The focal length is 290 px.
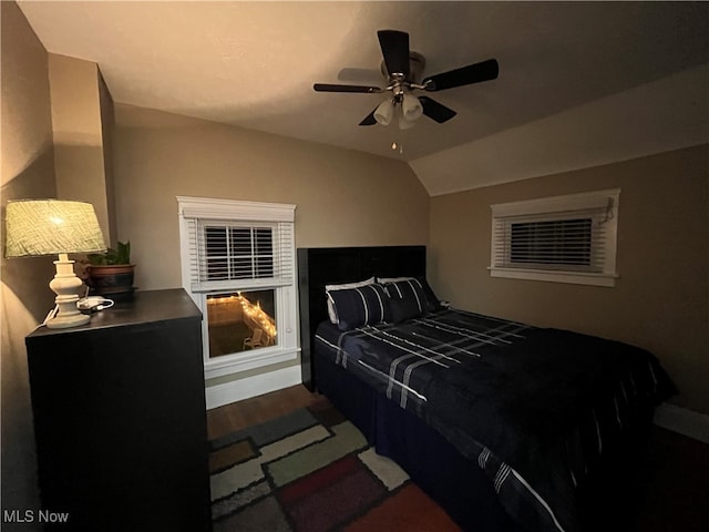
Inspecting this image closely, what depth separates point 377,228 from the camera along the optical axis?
344 cm

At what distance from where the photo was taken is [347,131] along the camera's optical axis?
268cm

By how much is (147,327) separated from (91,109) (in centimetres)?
151

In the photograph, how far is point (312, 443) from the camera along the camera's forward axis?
6.71 ft

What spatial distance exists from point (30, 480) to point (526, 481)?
197 centimetres

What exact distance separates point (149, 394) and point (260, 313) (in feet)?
5.97

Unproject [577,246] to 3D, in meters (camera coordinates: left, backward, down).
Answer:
(-2.09, -2.70, -0.18)

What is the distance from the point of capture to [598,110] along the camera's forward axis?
2170 millimetres

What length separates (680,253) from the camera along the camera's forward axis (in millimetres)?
2139

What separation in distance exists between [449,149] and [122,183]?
2996mm

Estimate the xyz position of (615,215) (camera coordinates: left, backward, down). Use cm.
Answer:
(-221, -245, -43)

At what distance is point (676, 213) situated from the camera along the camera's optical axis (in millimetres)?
2143

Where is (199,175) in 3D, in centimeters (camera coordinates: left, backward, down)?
(128, -240, -75)

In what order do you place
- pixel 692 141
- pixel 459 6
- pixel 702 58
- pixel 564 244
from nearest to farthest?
pixel 459 6
pixel 702 58
pixel 692 141
pixel 564 244

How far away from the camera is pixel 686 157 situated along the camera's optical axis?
2096 millimetres

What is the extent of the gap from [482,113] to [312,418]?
2823 millimetres

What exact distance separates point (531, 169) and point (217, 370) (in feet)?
11.6

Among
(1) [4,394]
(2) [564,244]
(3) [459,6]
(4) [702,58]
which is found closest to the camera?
(1) [4,394]

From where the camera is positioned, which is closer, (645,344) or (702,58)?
(702,58)

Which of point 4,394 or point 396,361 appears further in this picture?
point 396,361

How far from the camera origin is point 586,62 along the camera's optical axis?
1.68 metres

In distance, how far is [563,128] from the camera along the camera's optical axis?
240 cm

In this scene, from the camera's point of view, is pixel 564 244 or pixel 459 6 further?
pixel 564 244
